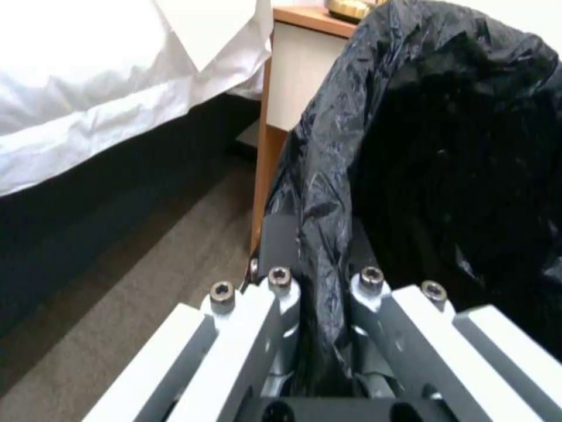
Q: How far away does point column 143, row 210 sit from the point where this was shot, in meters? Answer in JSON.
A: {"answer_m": 0.460}
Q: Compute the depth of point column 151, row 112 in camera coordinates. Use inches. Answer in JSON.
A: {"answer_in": 12.6}
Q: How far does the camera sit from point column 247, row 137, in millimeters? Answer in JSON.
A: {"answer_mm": 1090}
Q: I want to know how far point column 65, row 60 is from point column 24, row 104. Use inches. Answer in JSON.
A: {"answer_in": 1.6}
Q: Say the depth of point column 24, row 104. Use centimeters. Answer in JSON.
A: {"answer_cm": 20.9}
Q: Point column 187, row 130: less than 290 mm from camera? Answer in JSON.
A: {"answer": false}
